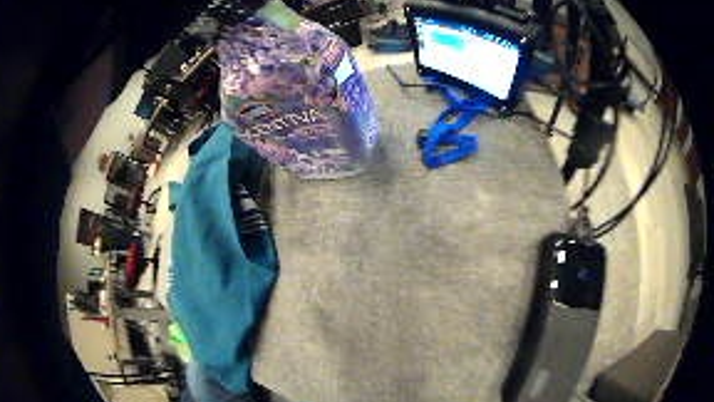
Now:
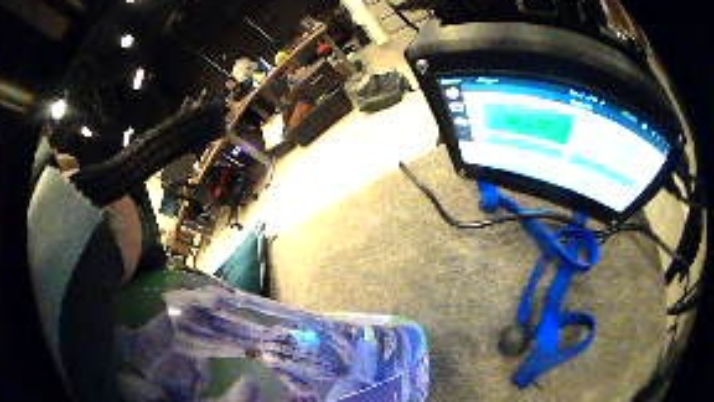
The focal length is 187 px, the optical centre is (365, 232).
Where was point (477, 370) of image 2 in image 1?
[402, 158]
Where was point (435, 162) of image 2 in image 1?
[408, 68]
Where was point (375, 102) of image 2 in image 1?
[385, 44]
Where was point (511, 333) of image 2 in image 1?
[422, 134]
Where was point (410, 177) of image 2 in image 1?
[390, 70]
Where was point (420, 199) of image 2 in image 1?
[391, 81]
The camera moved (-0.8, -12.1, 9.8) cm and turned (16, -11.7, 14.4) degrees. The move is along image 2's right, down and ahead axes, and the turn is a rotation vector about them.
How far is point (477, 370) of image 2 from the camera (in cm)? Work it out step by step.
In image 1: (402, 158)
Lens distortion: too large to triangulate
Depth by eye ≈ 8.8 cm
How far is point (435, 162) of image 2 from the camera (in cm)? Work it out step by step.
In image 1: (408, 68)
Lens distortion: too large to triangulate
Depth by eye ≈ 15.2 cm
